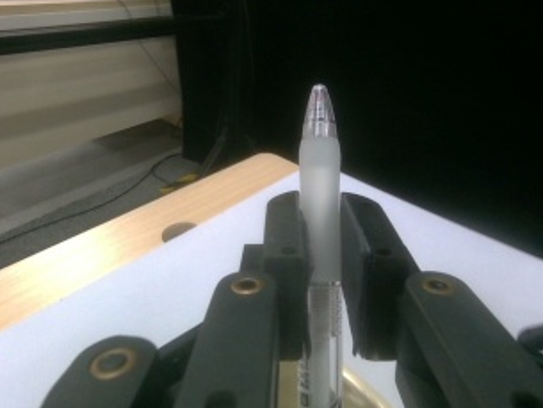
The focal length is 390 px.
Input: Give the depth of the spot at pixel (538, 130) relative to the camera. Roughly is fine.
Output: 76 centimetres.
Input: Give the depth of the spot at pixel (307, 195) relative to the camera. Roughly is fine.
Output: 9 centimetres.
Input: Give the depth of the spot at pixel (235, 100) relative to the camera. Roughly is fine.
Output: 141 centimetres.
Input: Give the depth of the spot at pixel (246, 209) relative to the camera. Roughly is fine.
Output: 50 centimetres.
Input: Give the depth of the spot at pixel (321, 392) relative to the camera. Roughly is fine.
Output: 9 centimetres.
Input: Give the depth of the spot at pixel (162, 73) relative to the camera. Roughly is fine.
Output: 169 centimetres.
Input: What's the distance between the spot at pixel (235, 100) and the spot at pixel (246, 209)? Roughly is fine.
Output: 100 centimetres.
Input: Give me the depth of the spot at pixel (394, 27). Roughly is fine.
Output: 90 centimetres.
